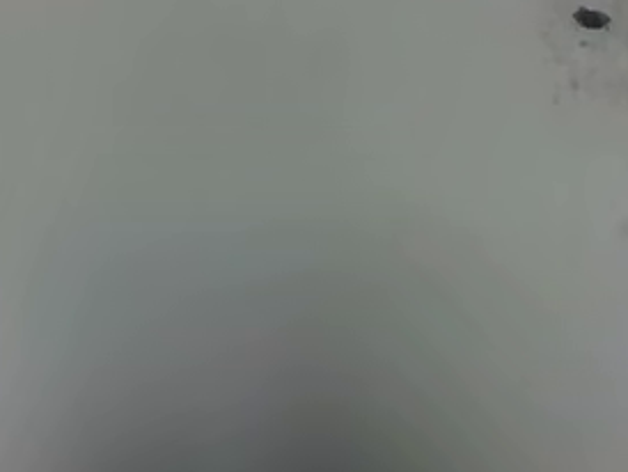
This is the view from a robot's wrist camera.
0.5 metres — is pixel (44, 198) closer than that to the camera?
yes

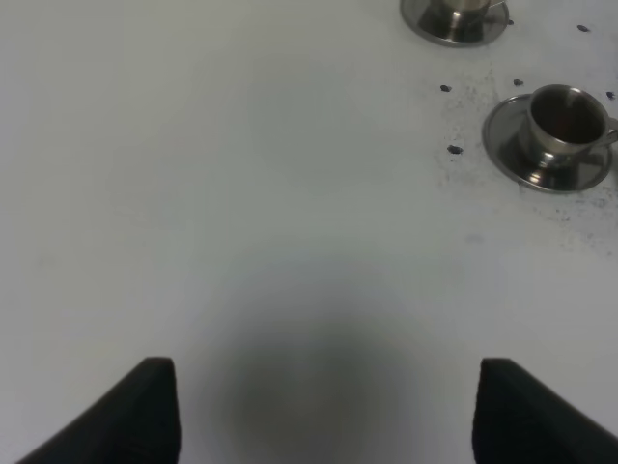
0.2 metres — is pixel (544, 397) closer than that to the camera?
yes

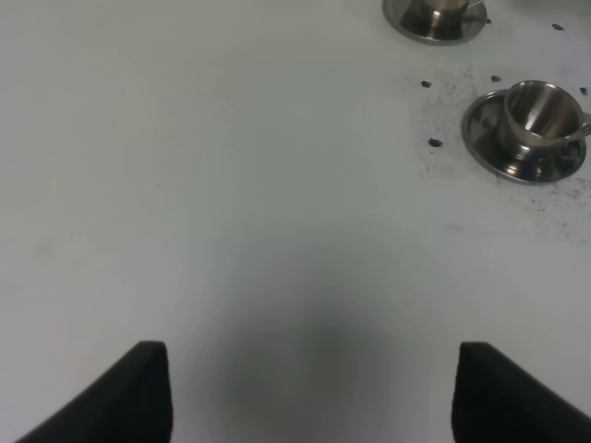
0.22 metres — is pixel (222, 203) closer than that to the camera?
no

